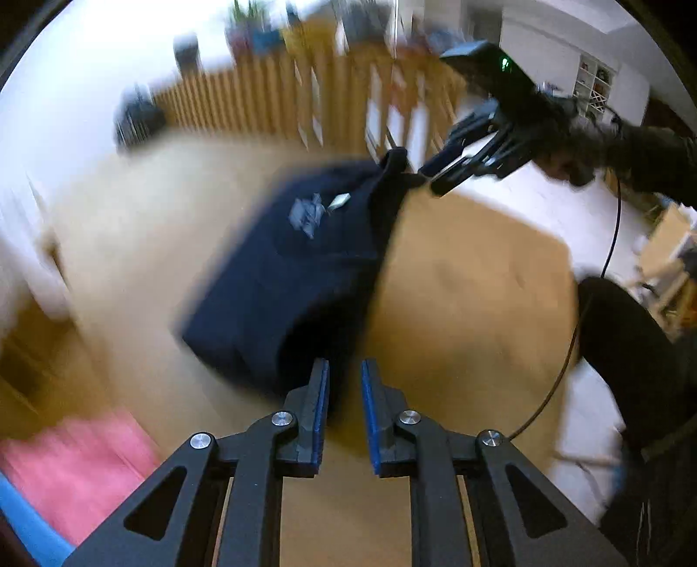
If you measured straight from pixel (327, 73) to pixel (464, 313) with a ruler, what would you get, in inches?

24.1

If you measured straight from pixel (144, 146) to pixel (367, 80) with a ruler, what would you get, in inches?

42.6

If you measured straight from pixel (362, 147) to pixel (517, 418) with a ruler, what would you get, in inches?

25.8

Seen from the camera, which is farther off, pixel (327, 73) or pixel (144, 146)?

pixel (144, 146)

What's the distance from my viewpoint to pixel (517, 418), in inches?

9.9

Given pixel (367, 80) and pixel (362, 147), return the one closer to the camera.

pixel (367, 80)

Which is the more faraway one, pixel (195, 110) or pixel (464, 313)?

pixel (195, 110)

